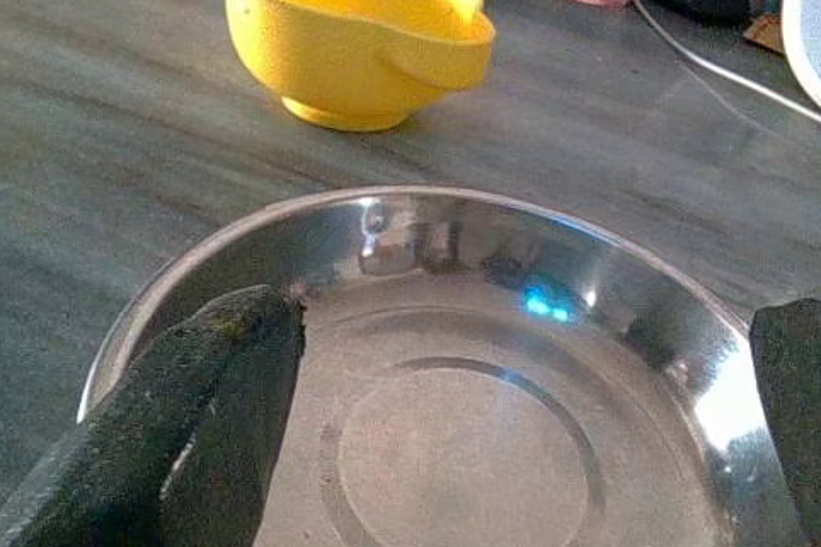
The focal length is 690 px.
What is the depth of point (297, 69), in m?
0.257
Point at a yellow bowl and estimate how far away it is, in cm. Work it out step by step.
Location: (360, 33)
Endpoints: (227, 4), (486, 71)
Size in the image = sqrt((486 - 227)**2 + (71 - 4)**2) = 268 px
Actual size ~ 9.9 cm
Depth = focal length * actual size / size in the image = 690 * 9.9 / 268 = 25.5 cm
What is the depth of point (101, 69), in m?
0.303
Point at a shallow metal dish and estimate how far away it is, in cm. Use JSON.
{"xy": [530, 496], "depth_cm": 16.6}
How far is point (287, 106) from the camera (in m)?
0.305
